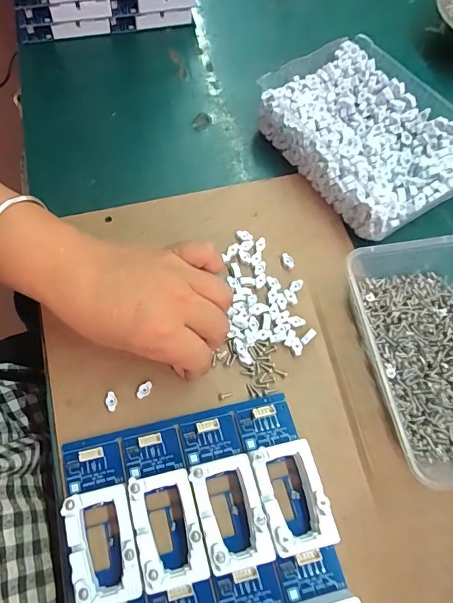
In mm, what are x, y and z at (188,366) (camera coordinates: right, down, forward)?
(-26, 42, 263)

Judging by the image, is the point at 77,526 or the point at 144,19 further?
the point at 144,19

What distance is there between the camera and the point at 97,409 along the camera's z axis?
28.9cm

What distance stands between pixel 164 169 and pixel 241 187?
7.2 centimetres

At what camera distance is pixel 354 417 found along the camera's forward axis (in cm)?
31.4

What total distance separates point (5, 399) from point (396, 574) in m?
0.323

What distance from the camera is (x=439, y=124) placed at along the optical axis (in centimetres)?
38.2

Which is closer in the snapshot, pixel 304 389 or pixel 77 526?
pixel 77 526

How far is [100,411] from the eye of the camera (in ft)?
0.945

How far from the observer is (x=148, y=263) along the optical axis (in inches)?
10.12

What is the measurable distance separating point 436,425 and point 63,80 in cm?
46.4

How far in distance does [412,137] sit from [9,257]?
354 mm

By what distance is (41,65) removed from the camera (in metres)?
0.423

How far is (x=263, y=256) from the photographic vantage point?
0.350 m

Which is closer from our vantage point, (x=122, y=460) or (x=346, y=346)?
(x=122, y=460)

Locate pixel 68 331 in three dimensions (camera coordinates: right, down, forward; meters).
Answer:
(-0.123, 0.024, 0.303)

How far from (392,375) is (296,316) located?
3.10 inches

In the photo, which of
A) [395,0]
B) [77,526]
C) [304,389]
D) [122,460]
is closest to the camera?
[77,526]

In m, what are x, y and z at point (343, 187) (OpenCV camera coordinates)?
(0.093, -0.093, 0.355)

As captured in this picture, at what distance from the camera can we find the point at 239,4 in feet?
1.572

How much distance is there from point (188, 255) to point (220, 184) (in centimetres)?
13.5

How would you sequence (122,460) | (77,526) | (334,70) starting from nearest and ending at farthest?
(77,526) → (122,460) → (334,70)

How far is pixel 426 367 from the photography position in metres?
0.326
